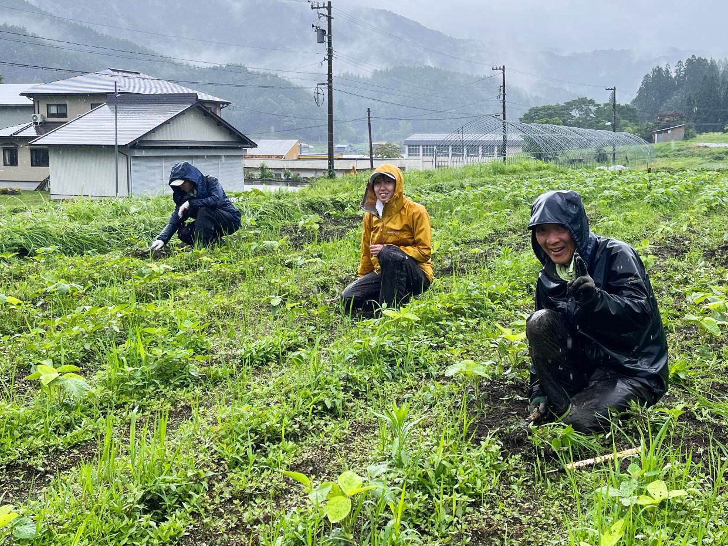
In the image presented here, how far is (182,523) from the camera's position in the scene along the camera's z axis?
113 inches

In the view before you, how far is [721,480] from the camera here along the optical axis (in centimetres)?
288

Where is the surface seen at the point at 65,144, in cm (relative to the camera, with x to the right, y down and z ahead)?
(-1131, -491, 2903)

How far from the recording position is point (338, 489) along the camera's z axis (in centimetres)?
251

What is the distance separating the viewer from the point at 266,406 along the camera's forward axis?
12.7 feet

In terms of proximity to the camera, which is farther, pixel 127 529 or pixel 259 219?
pixel 259 219

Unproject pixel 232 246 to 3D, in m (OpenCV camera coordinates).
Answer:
(-1.44, -0.29, 8.25)

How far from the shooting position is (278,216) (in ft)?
38.0

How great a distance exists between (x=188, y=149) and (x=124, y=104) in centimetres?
486

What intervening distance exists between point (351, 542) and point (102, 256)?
5.98 meters

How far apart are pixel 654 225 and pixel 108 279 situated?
294 inches

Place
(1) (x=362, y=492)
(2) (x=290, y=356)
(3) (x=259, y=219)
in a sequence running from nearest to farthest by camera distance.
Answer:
(1) (x=362, y=492) < (2) (x=290, y=356) < (3) (x=259, y=219)

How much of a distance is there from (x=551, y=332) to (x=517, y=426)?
0.48m

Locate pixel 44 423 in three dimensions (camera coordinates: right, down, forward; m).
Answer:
(-1.55, 0.73, 3.74)

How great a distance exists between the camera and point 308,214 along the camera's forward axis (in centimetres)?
1187

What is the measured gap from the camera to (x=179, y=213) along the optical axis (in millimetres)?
8186

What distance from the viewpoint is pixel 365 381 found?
13.7 feet

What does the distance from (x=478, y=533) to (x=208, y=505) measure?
1062 mm

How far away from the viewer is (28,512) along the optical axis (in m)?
2.86

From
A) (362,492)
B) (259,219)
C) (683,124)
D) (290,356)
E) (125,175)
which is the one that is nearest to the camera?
(362,492)

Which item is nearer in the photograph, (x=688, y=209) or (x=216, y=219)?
(x=216, y=219)

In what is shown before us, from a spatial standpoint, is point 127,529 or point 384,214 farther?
point 384,214

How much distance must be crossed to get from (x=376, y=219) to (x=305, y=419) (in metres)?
2.50
